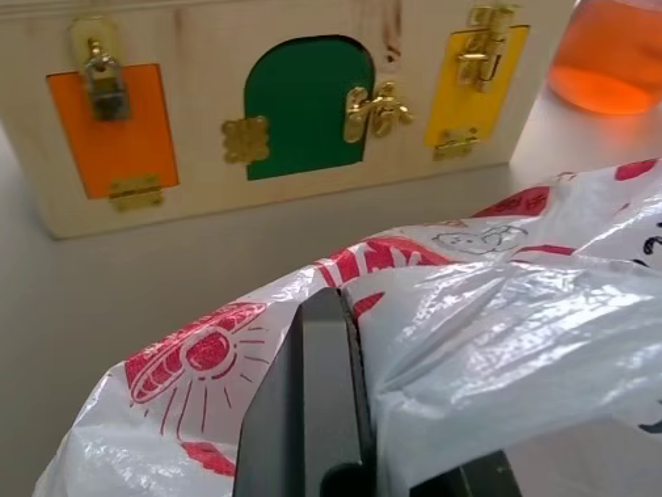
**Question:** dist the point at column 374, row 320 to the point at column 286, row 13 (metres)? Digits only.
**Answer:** 0.181

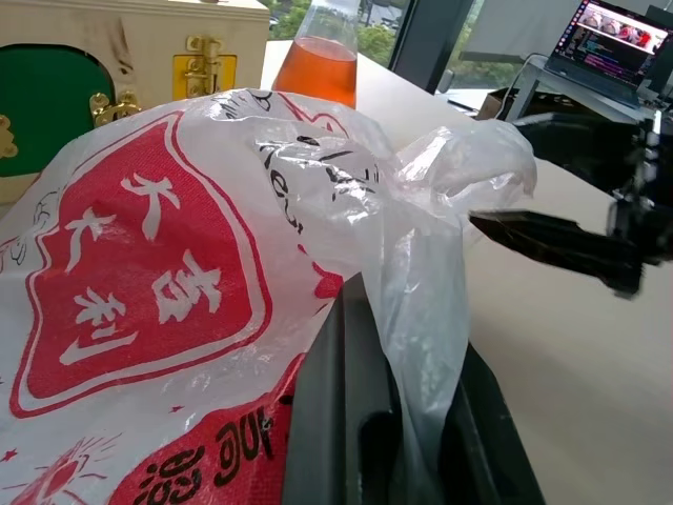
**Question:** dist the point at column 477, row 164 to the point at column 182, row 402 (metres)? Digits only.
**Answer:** 0.118

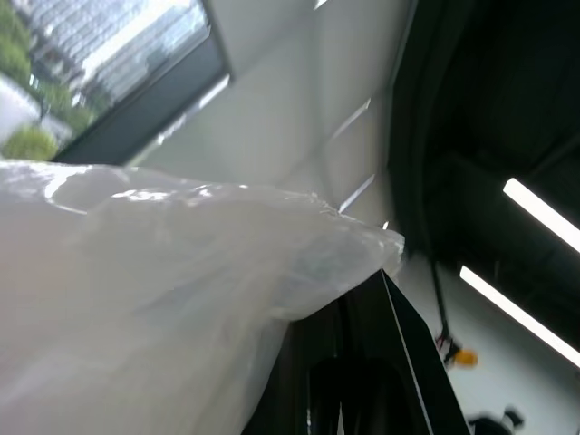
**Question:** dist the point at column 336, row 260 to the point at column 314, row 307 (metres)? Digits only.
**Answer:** 0.012

